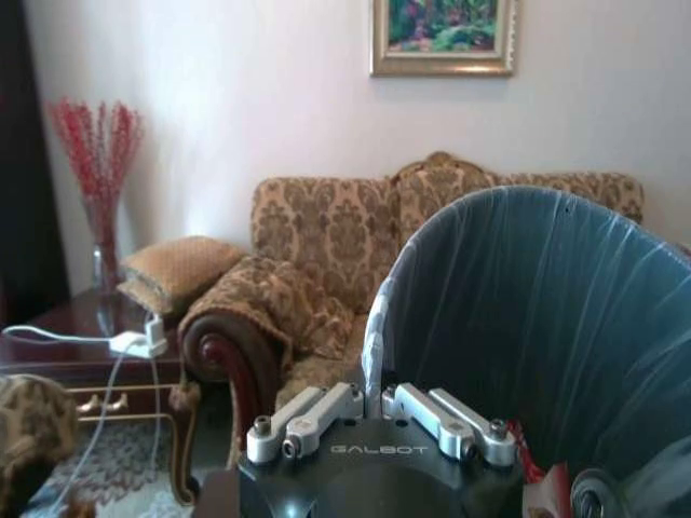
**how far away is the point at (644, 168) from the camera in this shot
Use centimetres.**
Approx. 210.3 cm

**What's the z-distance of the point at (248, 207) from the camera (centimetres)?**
Approx. 205.2 cm

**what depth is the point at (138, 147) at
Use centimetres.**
Approx. 198.7 cm

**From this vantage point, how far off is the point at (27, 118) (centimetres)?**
Approx. 184.0 cm

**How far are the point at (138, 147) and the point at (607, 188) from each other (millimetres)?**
Approx. 2552 mm

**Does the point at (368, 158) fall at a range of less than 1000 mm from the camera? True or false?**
False

